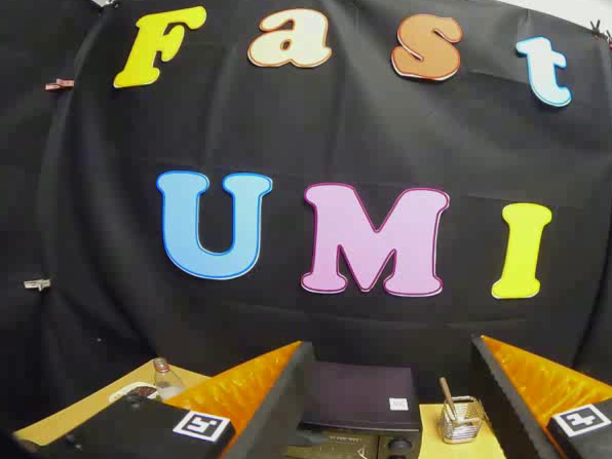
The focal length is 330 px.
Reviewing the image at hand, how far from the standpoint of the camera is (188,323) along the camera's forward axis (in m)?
0.864

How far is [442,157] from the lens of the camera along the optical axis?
70.9 cm

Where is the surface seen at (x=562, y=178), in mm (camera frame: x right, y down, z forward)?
(653, -141, 658)

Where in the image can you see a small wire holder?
(460, 420)

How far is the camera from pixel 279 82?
29.78 inches

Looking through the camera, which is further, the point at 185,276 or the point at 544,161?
the point at 185,276

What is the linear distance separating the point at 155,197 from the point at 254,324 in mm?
461

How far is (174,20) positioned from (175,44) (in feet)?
0.417

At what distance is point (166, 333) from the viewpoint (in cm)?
88.3

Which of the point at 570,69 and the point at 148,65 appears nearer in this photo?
the point at 570,69

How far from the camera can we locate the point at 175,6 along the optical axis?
0.785m

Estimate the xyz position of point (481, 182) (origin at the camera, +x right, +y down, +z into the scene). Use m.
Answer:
(0.412, -0.125, 0.700)

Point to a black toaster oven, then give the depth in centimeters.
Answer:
(357, 420), 46.3 centimeters

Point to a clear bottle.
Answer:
(165,377)

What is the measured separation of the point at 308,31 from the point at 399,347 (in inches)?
38.35

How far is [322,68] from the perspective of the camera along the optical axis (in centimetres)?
73.4

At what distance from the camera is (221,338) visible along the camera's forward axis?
0.850 meters

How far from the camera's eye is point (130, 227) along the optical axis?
86.6cm

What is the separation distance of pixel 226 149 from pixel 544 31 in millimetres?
1005
